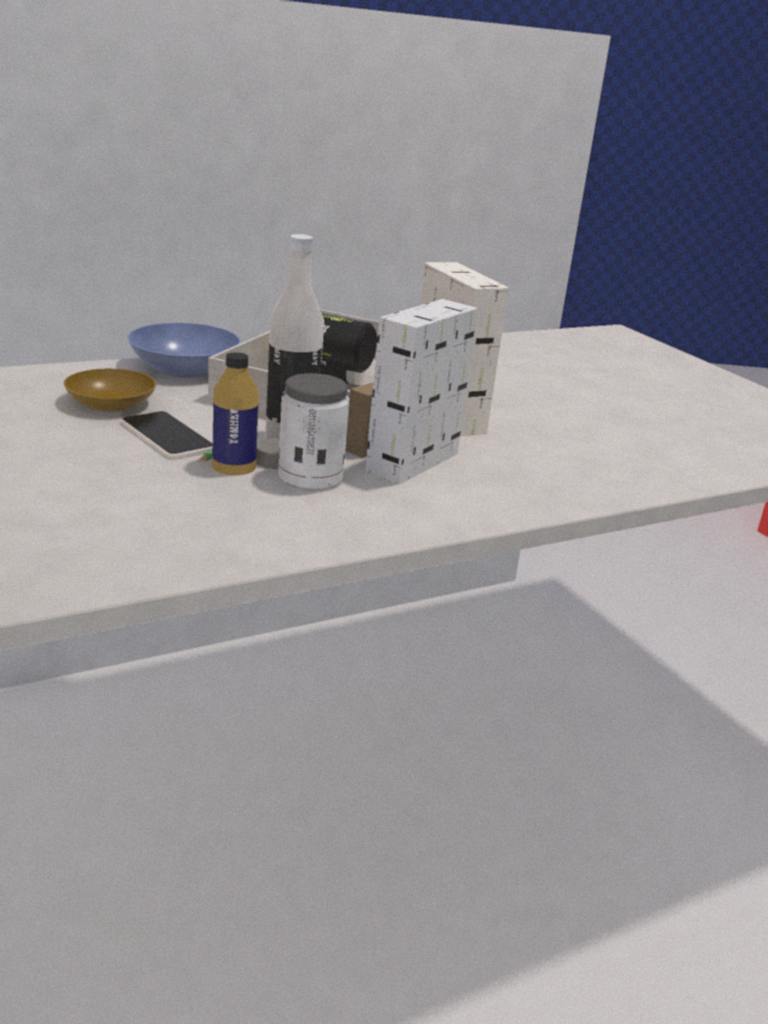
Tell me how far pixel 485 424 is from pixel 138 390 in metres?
0.555

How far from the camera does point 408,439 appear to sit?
1368 millimetres

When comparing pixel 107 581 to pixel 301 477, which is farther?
pixel 301 477

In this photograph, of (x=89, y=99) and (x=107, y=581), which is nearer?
(x=107, y=581)

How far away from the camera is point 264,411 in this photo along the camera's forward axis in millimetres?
1566

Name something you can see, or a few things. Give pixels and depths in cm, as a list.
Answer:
- bowl [180,344]: 179.2 cm

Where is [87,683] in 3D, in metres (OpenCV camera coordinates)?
(-0.661, 0.382, 2.225)

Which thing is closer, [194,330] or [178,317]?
[194,330]

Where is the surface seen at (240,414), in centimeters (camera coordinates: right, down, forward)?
(-19.1, -13.0, 132.7)

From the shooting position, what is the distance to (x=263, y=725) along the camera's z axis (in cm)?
215.1

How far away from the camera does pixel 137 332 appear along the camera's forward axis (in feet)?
5.702

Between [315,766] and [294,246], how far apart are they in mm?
1124

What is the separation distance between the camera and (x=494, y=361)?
153.8 cm

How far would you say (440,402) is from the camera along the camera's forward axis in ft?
4.624

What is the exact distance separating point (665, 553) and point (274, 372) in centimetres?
196.1

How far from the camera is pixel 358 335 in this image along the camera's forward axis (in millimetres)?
1627

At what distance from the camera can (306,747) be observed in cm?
210.0

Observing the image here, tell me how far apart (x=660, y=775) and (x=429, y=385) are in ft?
3.869
